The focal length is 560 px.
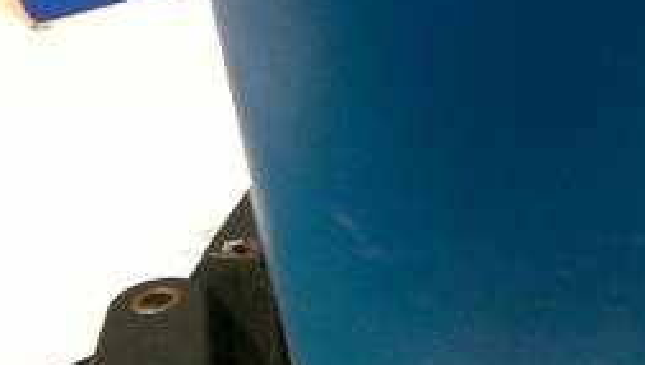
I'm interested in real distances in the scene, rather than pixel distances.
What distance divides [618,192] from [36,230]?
197mm

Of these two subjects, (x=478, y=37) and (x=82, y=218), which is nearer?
(x=478, y=37)

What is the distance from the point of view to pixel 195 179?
0.210 meters

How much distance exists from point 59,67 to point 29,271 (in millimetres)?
124

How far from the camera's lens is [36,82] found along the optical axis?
0.266 meters

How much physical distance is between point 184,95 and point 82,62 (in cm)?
6.3

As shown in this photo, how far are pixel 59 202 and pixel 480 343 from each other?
0.614 ft

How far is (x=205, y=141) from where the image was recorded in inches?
8.88

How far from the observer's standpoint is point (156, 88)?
0.255 meters

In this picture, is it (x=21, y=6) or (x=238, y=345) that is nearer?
(x=238, y=345)

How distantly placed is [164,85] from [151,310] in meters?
0.194

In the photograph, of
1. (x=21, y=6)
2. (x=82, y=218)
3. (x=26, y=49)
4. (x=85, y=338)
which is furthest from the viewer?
(x=21, y=6)

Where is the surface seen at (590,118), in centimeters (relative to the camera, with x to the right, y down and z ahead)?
(1.9, -0.5, 3.8)

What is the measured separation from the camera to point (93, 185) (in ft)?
0.697

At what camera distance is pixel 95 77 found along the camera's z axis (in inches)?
10.48

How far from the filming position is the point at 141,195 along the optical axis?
0.206 meters

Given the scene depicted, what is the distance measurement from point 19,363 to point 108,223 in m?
0.051

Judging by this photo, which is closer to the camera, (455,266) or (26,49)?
(455,266)

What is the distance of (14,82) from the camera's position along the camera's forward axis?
26.7cm

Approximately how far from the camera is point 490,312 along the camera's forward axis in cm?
5.0

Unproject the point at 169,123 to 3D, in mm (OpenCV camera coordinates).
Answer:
(-61, -24, 236)

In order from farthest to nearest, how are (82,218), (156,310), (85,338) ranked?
(82,218)
(85,338)
(156,310)

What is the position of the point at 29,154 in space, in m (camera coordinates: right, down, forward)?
(-0.111, -0.011, 0.228)
